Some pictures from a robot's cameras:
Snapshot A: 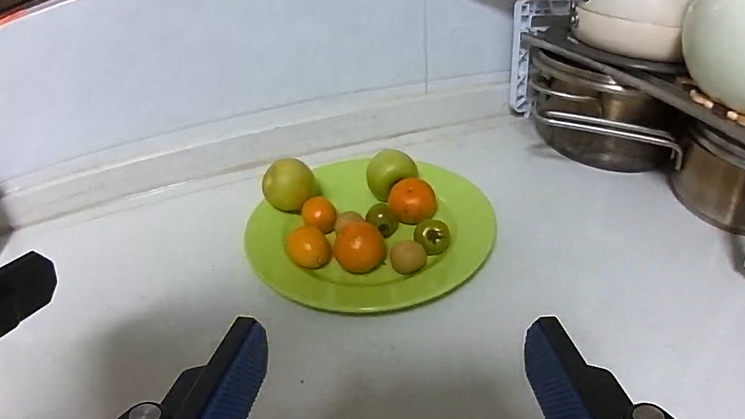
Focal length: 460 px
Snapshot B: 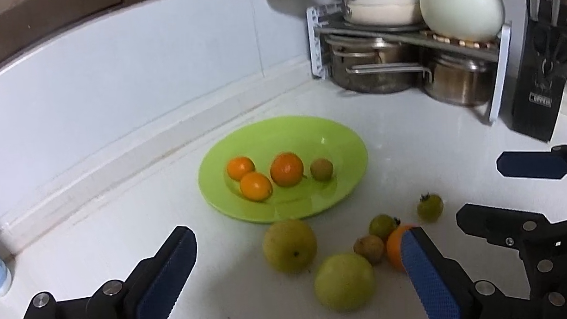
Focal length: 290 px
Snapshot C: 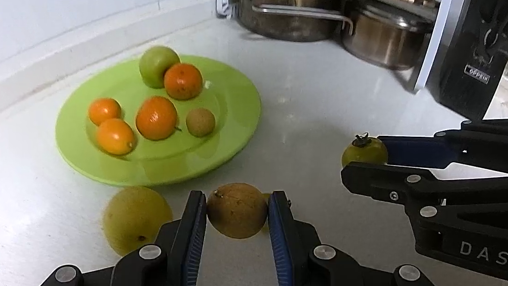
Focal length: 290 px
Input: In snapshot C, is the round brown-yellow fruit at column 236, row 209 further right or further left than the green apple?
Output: right
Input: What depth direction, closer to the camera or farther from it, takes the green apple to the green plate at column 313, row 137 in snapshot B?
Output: farther
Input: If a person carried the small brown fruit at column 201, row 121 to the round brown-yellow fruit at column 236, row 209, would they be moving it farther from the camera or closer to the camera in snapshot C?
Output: closer
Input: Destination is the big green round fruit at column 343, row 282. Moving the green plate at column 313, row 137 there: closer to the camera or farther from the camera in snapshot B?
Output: closer
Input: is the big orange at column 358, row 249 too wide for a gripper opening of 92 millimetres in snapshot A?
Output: no
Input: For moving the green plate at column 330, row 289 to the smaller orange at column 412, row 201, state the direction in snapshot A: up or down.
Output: up
